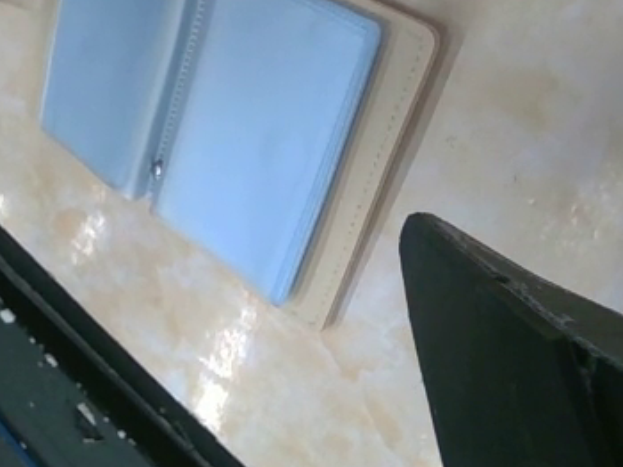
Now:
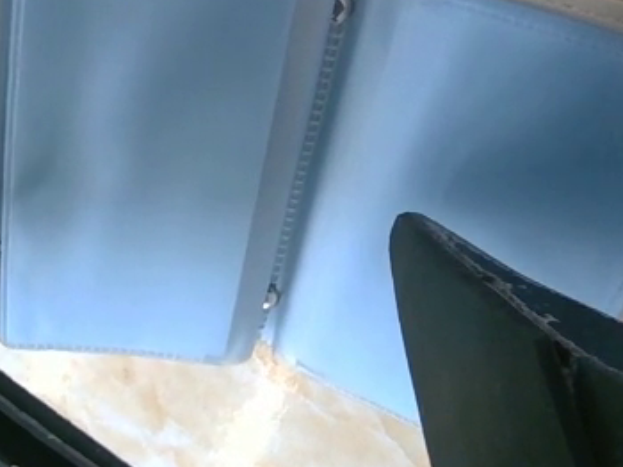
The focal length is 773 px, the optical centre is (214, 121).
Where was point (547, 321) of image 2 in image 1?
on the gripper
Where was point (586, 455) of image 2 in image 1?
on the gripper
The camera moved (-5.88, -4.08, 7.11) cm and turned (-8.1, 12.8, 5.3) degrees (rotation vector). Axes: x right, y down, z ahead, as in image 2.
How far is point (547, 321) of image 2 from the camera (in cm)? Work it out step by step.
In image 1: it moves with the camera, so can't triangulate
Estimated depth ≈ 9.1 cm
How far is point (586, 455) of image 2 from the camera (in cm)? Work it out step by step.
In image 1: it moves with the camera, so can't triangulate
Estimated depth ≈ 7.4 cm
